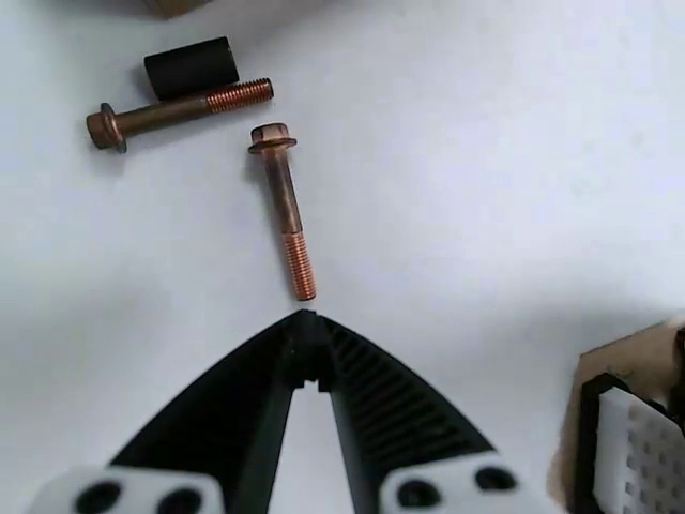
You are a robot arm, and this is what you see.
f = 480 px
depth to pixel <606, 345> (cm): 22.7
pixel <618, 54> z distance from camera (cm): 22.7
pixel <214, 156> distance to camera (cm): 20.7
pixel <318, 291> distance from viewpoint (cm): 21.2
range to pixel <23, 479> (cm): 19.8
